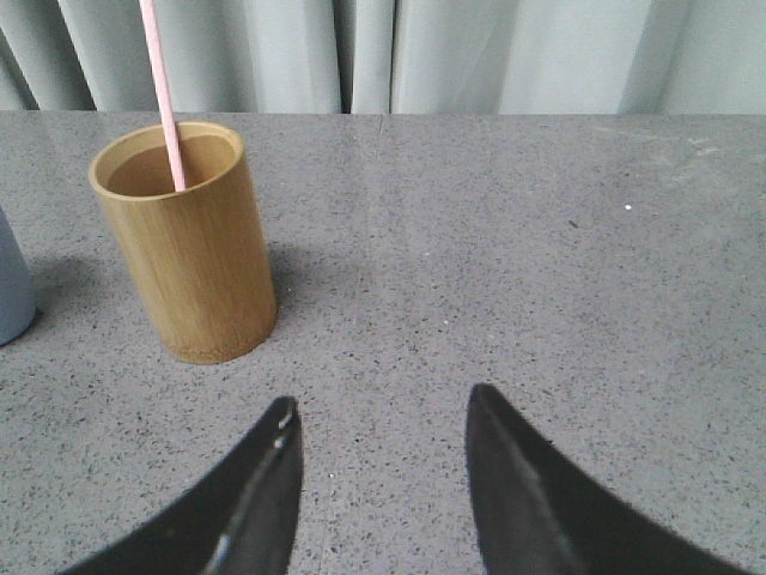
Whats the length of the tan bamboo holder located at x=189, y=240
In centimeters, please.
14.7 centimeters
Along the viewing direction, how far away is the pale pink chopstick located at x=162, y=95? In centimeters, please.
33.9 centimeters
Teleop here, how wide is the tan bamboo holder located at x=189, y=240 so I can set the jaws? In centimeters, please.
7.7 centimeters
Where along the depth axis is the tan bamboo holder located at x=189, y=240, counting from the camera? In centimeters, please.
30.7 centimeters
